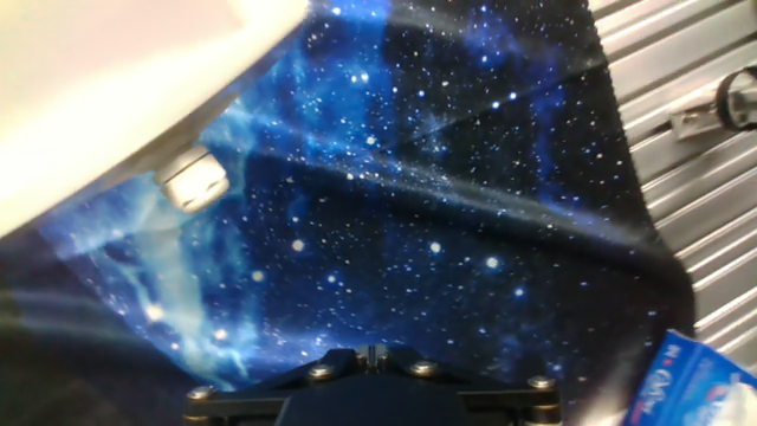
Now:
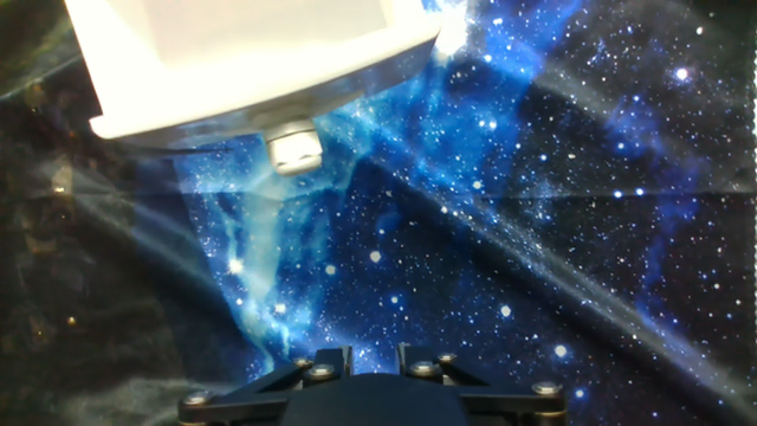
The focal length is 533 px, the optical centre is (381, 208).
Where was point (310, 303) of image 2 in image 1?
[249, 316]
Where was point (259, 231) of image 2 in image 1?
[166, 267]
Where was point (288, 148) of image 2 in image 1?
[188, 183]
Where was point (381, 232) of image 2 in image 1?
[295, 220]
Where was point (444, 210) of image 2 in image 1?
[350, 176]
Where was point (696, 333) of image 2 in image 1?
[595, 202]
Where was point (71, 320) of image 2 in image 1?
out of view
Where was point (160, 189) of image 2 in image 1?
[35, 266]
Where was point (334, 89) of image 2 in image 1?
[213, 102]
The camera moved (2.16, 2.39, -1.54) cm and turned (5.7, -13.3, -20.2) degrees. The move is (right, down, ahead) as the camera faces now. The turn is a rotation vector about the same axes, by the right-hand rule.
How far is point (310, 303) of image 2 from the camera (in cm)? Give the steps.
Same point in image 1: (249, 316)
Lens distortion: small
Without the rotation = (249, 316) rotated by (-5.7, 13.3, 20.2) degrees = (334, 336)
Shift in y = 336 - 303 = 33 px
Pixels from centre = 336 - 208 = 128 px
Depth = (focal length · move down - pixels from centre · move ahead) / shift = (533 · 2.39 - 128 · (-1.54)) / 33 = (1273.87 - (-197.12)) / 33 = 1470.99 / 33 = 44.6 cm
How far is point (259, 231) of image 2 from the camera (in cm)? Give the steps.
Same point in image 1: (166, 267)
Lens distortion: small
Without the rotation = (166, 267) rotated by (-5.7, 13.3, 20.2) degrees = (281, 262)
Shift in y = 262 - 231 = 31 px
Pixels from centre = 262 - 208 = 54 px
Depth = (focal length · move down - pixels from centre · move ahead) / shift = (533 · 2.39 - 54 · (-1.54)) / 31 = (1273.87 - (-83.16)) / 31 = 1357.03 / 31 = 43.8 cm
